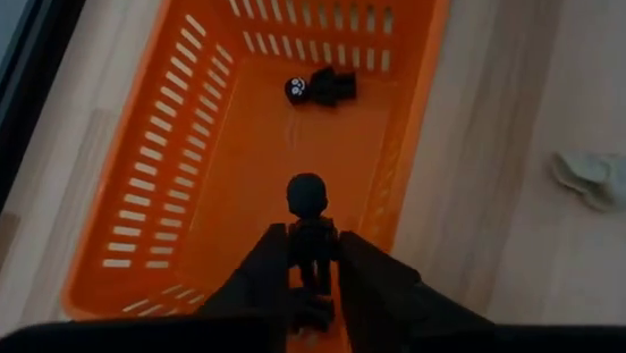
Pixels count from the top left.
Question: From where this photo was taken, how far away is the surface at (x=493, y=146)?
Answer: ~17.2 cm.

Question: Estimate how far from the lens the pale whitish trinket at (x=603, y=177) is.
Answer: ~15.4 cm.

Question: Say the depth of the surface at (x=104, y=274).
Answer: ~14.6 cm.

Question: What depth would a depth sensor at the camera report for the orange basket at (x=214, y=183)?
Answer: ~19.3 cm.

